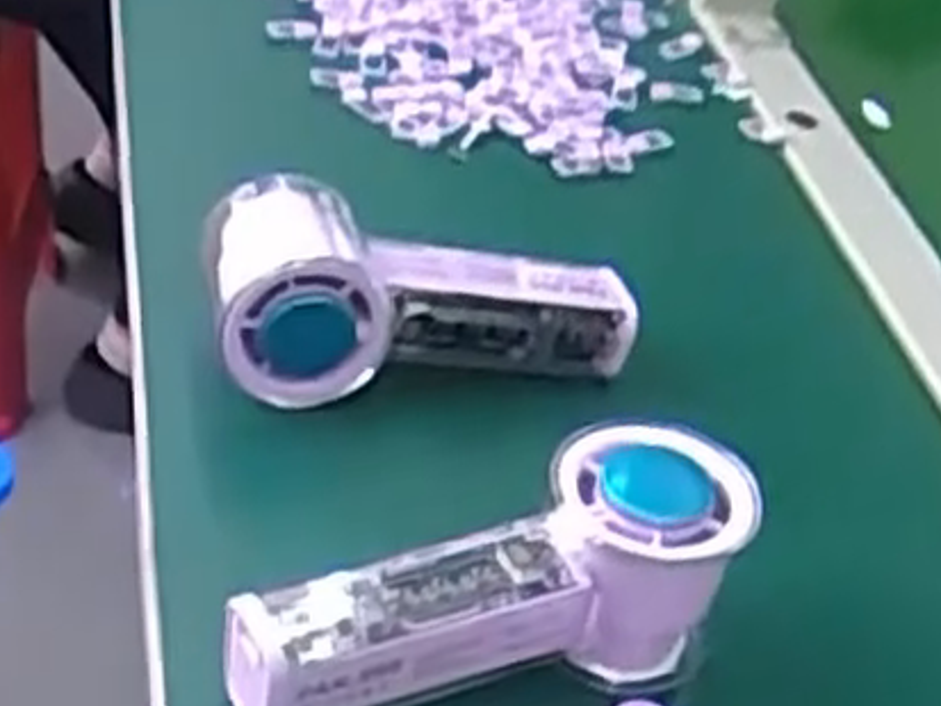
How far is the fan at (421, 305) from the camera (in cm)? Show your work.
Endpoints: (216, 332), (630, 289)
Physical size ~ 14.7 cm
Size in the image = sqrt((630 - 216)**2 + (332 - 289)**2) = 416 px
Focal length ~ 1680 px
Distance from the camera = focal length * physical size / size in the image = 1680 * 14.7 / 416 = 59.4 cm
